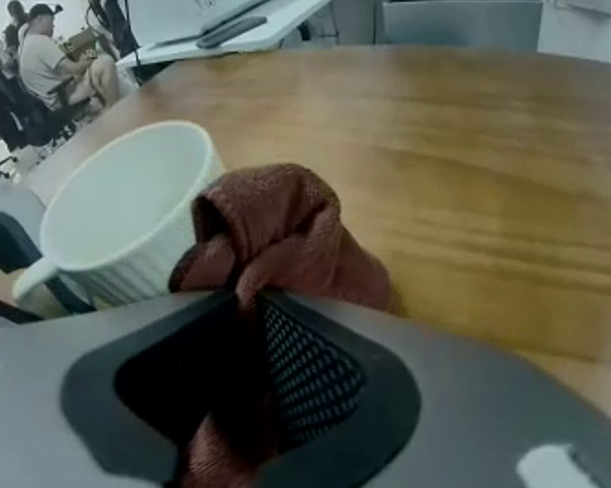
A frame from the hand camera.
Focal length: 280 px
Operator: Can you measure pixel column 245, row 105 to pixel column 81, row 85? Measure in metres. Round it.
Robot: 2.30
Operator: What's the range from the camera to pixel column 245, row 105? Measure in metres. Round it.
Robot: 0.31
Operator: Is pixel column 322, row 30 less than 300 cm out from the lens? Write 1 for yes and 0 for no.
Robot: 1
